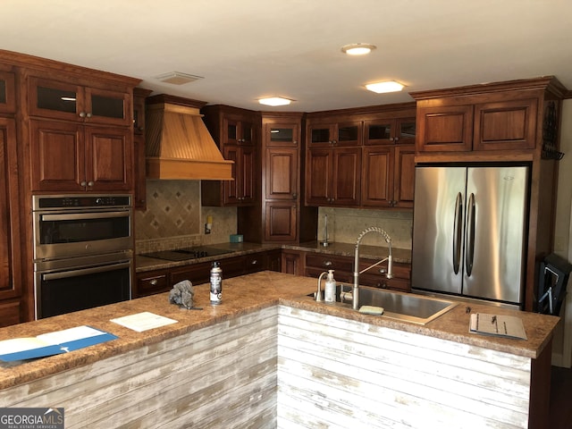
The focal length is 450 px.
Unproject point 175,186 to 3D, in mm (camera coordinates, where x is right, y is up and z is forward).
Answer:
(-1262, 322, 5172)

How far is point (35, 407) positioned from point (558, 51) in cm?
340

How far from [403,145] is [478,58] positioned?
189cm

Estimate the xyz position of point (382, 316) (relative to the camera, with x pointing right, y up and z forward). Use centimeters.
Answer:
(52, -55, 245)

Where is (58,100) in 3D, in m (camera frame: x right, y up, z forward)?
(-1.68, 0.84, 3.35)

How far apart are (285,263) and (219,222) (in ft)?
3.22

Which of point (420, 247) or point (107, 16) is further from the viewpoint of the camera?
point (420, 247)

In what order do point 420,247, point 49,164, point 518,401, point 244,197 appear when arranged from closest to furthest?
point 518,401
point 49,164
point 420,247
point 244,197

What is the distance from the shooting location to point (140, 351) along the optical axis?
2.05 metres

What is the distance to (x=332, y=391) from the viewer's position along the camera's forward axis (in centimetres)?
264

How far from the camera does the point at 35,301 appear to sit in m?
3.25

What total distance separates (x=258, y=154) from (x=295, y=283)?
2705 millimetres

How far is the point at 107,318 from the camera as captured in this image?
2.31 metres

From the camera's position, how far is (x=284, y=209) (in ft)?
18.7

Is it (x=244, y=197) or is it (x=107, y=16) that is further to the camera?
(x=244, y=197)

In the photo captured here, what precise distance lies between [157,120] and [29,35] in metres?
1.92

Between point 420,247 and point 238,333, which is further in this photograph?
point 420,247

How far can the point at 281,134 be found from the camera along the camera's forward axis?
5613 mm

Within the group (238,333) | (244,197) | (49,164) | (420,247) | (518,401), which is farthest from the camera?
(244,197)

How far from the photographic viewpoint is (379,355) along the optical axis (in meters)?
2.45

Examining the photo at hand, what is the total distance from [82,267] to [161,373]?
5.66 ft

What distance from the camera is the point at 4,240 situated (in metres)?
3.13

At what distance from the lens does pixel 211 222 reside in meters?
5.58
